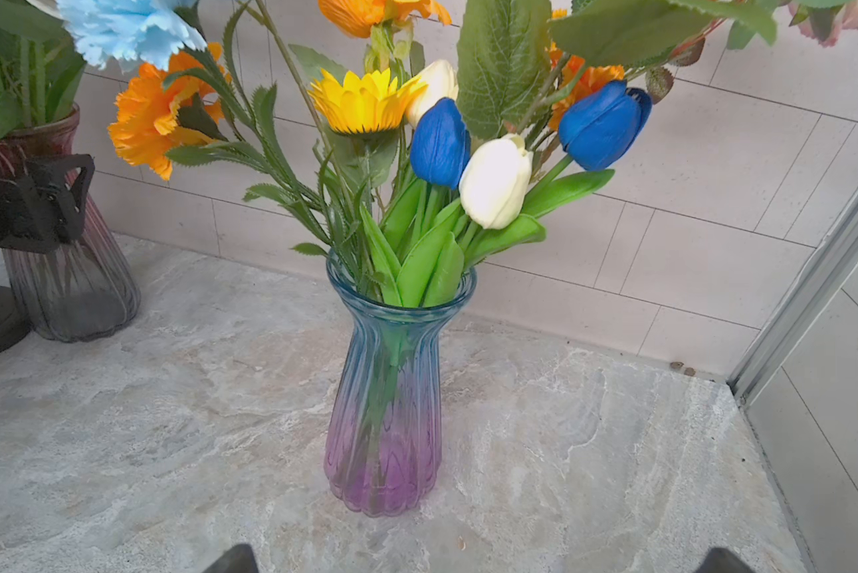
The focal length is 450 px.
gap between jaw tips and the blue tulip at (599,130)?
7.3 in
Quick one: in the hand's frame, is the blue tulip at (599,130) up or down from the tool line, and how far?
2.5 in up
